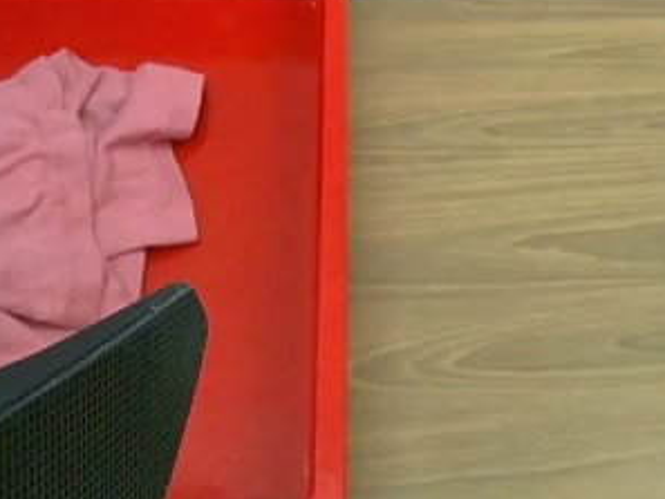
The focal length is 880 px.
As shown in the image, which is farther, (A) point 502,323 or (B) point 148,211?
(B) point 148,211

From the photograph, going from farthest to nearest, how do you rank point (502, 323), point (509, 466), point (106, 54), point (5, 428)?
point (106, 54) > point (502, 323) > point (509, 466) > point (5, 428)

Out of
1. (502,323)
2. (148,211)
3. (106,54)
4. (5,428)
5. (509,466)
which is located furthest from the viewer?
(106,54)

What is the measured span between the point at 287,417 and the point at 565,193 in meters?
0.225

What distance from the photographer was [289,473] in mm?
455

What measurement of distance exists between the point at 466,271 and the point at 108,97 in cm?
25.0

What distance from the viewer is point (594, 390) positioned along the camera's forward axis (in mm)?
474

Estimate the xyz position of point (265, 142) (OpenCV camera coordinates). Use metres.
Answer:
(-0.042, -0.070, 0.576)

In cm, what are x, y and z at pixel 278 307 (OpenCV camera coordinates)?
(-2.8, 3.2, 50.8)

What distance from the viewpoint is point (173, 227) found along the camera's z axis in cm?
53.2

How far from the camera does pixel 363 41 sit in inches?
24.90

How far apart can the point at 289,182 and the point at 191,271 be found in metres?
0.083

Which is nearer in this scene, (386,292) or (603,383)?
(603,383)

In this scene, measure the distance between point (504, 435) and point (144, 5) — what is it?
0.401 meters

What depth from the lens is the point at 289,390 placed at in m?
0.480

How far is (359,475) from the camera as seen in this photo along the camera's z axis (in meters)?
0.456

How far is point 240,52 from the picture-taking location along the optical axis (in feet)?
2.040

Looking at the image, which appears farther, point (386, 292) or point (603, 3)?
point (603, 3)

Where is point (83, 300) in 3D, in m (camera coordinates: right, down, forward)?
(-0.126, 0.026, 0.483)

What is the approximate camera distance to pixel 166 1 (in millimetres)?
653

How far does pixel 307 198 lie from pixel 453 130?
0.112m

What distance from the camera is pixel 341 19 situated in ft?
1.752

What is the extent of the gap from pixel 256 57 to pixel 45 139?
0.520ft
